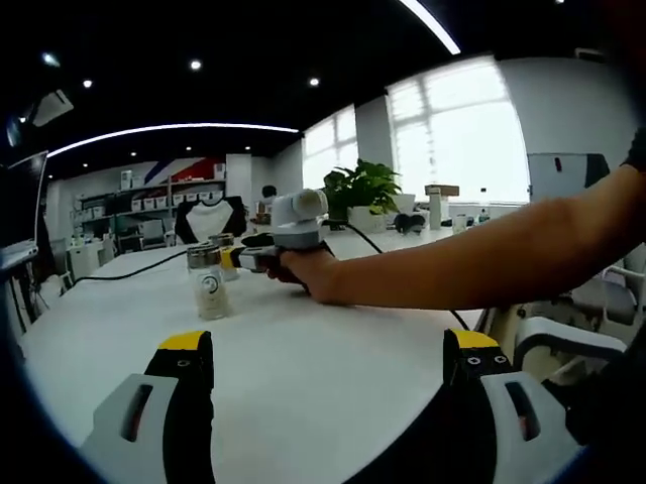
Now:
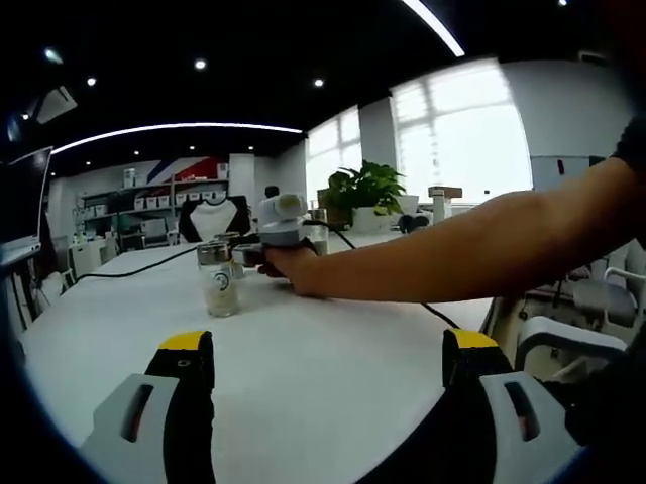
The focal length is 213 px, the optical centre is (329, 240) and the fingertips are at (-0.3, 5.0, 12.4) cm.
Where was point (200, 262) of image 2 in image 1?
[190, 265]
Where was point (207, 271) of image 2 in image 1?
[197, 274]
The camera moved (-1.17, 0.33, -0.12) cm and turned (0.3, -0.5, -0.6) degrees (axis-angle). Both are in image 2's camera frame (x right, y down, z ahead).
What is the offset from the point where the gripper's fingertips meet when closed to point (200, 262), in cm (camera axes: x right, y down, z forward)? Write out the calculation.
In image 1: (190, 265)
Lens distortion: too large to triangulate
Depth by eye ≈ 21.3 cm
Right of the camera ≈ -15.0 cm
Down from the camera ≈ 2.5 cm
Offset = (right, down, depth) − fingertips = (-15.0, 2.5, 21.3) − (-0.3, 5.0, 12.4) = (-14.7, -2.5, 8.9) cm
Would the fingertips close on that exact spot? no
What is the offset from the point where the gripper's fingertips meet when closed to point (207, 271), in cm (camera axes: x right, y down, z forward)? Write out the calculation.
In image 1: (197, 274)
Lens distortion: too large to triangulate
Depth by eye ≈ 21.3 cm
Right of the camera ≈ -14.0 cm
Down from the camera ≈ 3.5 cm
Offset = (right, down, depth) − fingertips = (-14.0, 3.5, 21.3) − (-0.3, 5.0, 12.4) = (-13.7, -1.5, 8.9) cm
Would the fingertips close on that exact spot? no
